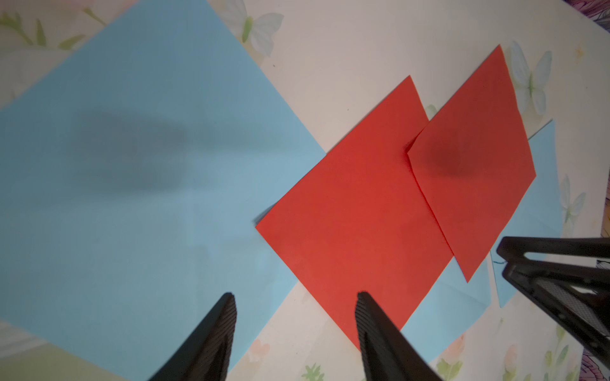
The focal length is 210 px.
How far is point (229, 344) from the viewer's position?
0.088 meters

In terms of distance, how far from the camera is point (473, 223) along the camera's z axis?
259mm

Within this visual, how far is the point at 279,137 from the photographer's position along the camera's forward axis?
157mm

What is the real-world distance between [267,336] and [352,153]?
0.504ft

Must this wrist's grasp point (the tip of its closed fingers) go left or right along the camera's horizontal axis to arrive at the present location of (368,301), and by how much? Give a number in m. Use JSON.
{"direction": "right", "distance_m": 0.028}

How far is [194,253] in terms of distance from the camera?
14.2 cm

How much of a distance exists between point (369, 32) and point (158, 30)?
0.155m

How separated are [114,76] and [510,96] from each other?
15.62 inches

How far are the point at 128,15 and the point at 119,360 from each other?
0.624ft

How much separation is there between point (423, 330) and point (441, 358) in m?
0.056

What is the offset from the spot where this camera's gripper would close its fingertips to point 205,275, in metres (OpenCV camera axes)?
(-0.063, 0.007, 0.050)

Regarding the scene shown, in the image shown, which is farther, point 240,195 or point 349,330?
point 349,330

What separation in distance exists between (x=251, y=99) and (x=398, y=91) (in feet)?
0.443

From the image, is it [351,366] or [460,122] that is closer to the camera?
[351,366]

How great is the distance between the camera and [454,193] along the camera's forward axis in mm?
239

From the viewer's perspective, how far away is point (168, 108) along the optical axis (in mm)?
129

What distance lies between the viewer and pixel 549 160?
0.319 m

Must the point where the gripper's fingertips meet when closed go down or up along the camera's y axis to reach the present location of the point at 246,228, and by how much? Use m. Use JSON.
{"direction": "up", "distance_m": 0.021}

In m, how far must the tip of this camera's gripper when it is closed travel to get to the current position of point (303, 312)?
0.096

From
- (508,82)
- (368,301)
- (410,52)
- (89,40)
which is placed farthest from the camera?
(508,82)

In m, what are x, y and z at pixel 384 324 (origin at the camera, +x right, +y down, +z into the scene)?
(0.030, 0.045, 0.074)

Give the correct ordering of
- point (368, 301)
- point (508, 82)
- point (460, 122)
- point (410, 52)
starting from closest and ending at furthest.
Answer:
1. point (368, 301)
2. point (410, 52)
3. point (460, 122)
4. point (508, 82)

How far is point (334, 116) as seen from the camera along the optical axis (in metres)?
0.173

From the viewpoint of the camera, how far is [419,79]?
205mm

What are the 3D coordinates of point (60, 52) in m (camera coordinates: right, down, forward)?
(-0.122, -0.063, 0.109)

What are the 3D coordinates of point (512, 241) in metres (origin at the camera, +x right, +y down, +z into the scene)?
(0.166, 0.041, 0.165)

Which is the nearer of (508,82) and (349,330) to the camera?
(349,330)
